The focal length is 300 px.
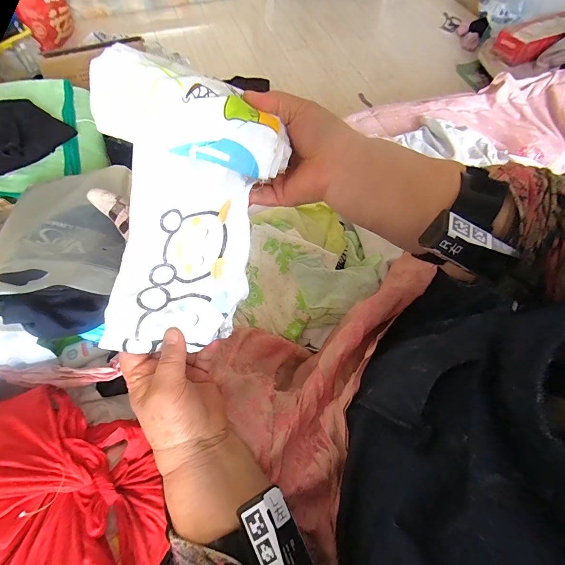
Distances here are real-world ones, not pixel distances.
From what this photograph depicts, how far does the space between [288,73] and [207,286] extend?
1.535 meters

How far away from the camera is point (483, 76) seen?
147.8 cm

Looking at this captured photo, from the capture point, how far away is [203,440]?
0.262m

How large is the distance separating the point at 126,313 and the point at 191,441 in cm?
13.7

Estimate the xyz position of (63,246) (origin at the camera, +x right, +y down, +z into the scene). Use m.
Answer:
(-0.334, -0.055, 0.462)

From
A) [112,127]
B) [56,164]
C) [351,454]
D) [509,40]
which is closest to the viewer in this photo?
[112,127]

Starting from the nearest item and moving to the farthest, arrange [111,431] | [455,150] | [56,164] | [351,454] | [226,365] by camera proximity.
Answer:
[351,454], [226,365], [111,431], [455,150], [56,164]

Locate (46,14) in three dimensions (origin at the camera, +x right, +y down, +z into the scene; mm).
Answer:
(-1039, -1181, 1333)

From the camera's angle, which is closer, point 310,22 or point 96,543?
point 96,543

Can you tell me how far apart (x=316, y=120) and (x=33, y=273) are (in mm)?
411

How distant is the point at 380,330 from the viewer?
41.8cm

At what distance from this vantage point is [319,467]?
0.294 m

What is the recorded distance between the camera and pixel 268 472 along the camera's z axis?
0.291 metres

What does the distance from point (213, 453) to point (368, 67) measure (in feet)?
6.066

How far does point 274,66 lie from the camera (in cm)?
148.4

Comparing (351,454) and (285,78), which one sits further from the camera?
(285,78)

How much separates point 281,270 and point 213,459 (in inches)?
11.01

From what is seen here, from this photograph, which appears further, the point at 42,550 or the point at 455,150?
the point at 455,150

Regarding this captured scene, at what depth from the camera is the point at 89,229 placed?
0.517 metres

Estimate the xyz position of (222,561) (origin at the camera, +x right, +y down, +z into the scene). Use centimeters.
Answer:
(-4.1, 19.3, 21.0)

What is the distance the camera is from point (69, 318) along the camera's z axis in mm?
441

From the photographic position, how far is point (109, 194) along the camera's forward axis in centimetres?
48.0

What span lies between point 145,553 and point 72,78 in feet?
4.722
